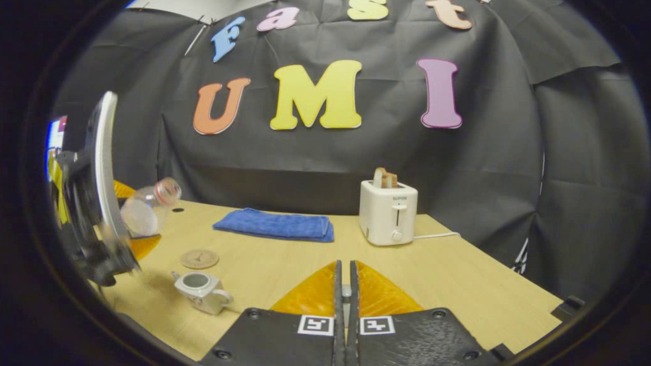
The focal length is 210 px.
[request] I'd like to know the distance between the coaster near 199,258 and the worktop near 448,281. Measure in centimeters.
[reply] 53.0
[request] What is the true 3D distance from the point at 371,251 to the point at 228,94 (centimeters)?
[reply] 91.2
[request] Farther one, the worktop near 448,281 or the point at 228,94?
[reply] point at 228,94
